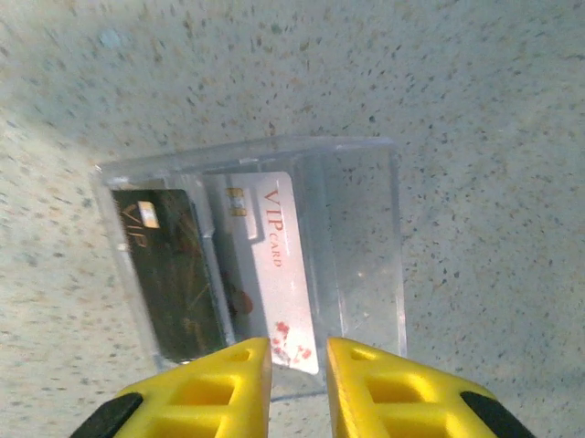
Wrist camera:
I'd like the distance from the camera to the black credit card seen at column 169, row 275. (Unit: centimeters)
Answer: 15.0
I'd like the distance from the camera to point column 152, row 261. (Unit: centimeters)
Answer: 15.4
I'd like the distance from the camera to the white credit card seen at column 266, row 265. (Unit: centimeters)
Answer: 14.1
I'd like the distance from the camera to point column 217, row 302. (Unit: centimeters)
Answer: 14.2
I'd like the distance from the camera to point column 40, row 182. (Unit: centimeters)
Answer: 15.8
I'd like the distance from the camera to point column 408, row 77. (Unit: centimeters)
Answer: 18.0
